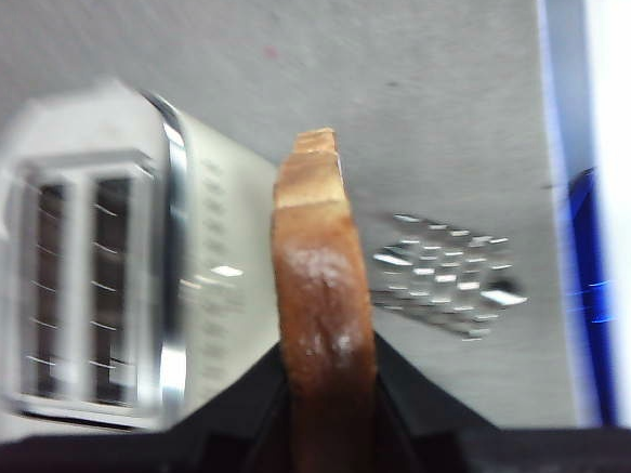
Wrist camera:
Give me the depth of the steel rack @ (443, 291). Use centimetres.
Approx. 40.7 centimeters.
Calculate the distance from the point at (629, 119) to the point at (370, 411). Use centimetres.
Approx. 38.6 centimeters.
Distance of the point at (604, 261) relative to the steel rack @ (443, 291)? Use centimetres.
Approx. 12.3 centimeters.
